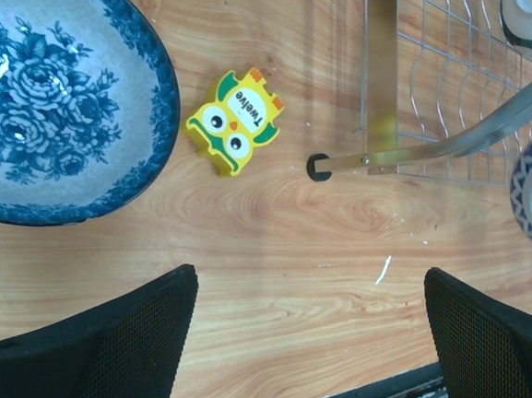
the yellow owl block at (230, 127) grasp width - 6.6cm.
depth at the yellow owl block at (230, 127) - 26.6cm.
